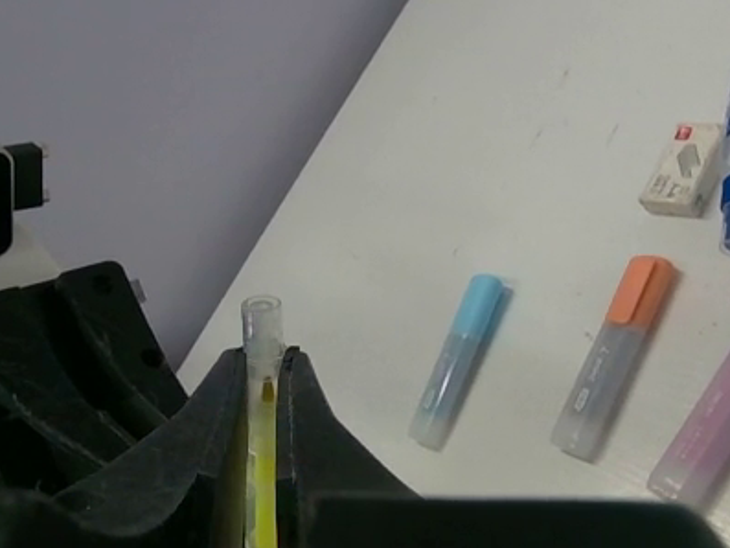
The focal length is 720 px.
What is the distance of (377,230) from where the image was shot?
24.74 inches

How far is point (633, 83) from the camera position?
509 mm

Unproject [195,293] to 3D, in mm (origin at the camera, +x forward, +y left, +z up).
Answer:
(803, 192, -22)

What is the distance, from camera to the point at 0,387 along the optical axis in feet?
0.65

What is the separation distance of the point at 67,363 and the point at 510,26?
0.55 meters

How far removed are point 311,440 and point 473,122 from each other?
54.9 cm

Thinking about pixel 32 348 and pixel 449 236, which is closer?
pixel 32 348

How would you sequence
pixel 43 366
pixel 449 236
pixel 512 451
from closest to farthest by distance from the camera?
pixel 43 366 → pixel 512 451 → pixel 449 236

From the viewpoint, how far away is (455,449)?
0.45 meters

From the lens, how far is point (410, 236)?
59.3cm

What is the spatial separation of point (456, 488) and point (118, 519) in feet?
1.28

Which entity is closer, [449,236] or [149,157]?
[449,236]

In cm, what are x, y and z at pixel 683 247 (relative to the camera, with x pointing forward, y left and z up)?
(41.5, -17.4, 1.5)

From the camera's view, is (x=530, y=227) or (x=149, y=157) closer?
(x=530, y=227)

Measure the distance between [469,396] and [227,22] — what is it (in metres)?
0.52

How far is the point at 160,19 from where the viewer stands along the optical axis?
0.73 meters

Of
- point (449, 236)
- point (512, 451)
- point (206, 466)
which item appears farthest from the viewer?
point (449, 236)

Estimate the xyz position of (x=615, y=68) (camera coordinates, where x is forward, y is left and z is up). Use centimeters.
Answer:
(52.9, -17.6, 14.5)

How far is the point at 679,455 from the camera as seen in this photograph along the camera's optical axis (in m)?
0.35

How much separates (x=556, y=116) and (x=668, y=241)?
0.527 feet

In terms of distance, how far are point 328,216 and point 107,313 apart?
483 mm

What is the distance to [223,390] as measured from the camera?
11.7 cm

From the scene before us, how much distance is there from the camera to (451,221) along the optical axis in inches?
22.24
